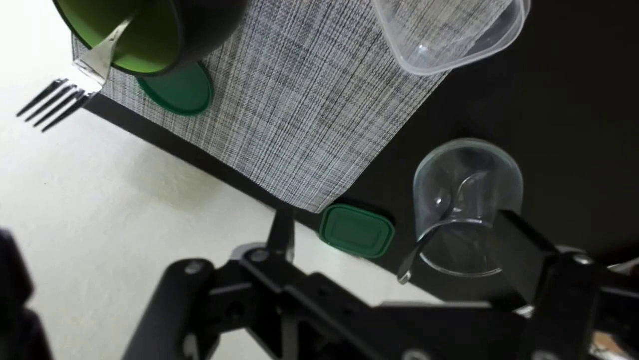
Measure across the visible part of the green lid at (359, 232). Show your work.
Actual span ≈ 8.7 cm
Opposite edges: (322, 220), (390, 242)
Span in the image = √((390 − 322)² + (242 − 220)²) = 71 px
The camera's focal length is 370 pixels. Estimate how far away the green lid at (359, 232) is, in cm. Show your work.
Distance = focal length × actual span ÷ span in the image = 370 × 8.7 ÷ 71 = 45.3 cm
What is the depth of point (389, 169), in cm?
37.8
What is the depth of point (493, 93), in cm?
29.5
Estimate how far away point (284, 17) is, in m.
0.300
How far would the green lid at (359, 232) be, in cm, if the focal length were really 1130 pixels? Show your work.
Distance = focal length × actual span ÷ span in the image = 1130 × 8.7 ÷ 71 = 138.5 cm
